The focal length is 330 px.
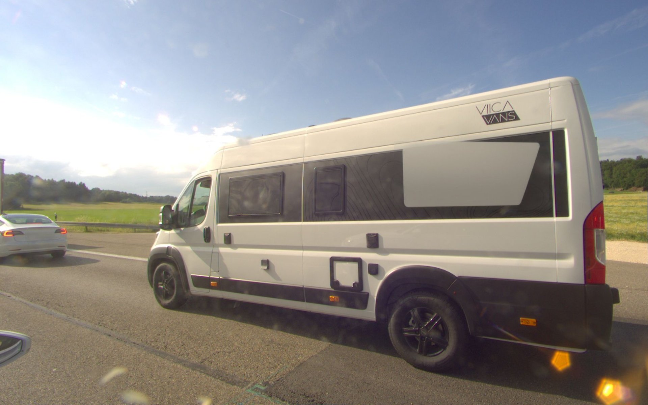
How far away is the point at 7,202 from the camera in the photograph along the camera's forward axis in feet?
54.0

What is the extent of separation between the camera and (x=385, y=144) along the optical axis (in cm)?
335

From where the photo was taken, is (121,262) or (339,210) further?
(121,262)

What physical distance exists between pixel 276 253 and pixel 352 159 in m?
1.44

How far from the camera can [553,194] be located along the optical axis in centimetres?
258

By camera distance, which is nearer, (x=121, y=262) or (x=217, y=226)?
(x=217, y=226)

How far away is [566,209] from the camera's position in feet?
8.27

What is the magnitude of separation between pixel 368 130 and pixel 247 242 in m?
2.05

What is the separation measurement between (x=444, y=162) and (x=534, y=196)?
0.77 m

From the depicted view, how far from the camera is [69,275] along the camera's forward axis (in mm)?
7784

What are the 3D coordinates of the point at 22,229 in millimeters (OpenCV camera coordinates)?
(-8958, 592, 9823)

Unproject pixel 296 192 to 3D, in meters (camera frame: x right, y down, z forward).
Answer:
(-0.33, -0.19, 3.92)

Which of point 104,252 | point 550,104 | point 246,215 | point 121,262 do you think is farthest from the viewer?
point 104,252

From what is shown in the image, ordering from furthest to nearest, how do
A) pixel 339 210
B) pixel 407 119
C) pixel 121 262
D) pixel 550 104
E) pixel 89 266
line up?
1. pixel 121 262
2. pixel 89 266
3. pixel 339 210
4. pixel 407 119
5. pixel 550 104

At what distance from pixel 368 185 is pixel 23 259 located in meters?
12.1

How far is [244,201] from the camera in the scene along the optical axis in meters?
4.77

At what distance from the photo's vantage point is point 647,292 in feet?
19.7

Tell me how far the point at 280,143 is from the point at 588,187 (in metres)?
3.04

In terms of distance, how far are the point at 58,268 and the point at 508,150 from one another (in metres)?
10.7

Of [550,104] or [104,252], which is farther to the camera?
[104,252]

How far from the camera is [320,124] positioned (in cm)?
381

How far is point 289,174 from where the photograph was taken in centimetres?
407

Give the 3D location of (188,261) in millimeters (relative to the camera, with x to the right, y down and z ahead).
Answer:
(-2002, 740, 4876)
